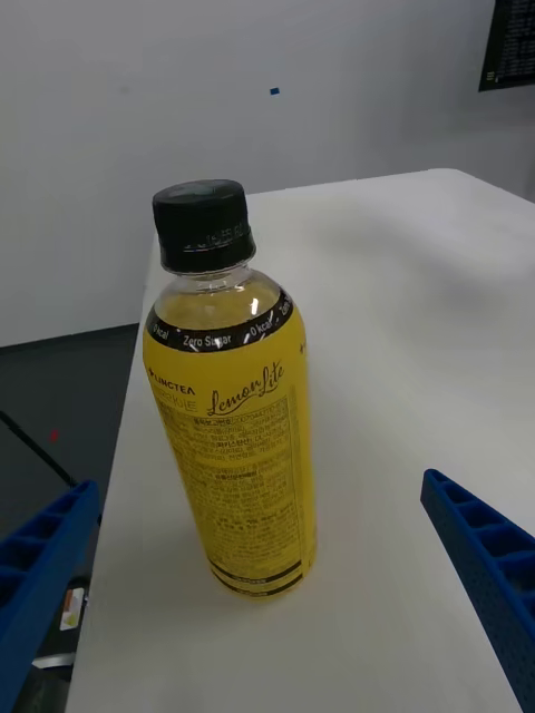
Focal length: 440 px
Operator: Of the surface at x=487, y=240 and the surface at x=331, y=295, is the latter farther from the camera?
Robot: No.
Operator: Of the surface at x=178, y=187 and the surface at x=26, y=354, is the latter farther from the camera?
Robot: Yes.
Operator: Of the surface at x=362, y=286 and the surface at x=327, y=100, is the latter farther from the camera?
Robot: Yes.
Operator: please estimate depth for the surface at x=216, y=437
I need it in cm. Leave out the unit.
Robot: 15.8
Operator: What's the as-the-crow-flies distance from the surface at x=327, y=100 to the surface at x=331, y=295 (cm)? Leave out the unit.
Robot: 133.6
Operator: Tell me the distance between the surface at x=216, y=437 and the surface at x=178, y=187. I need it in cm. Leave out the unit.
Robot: 8.6
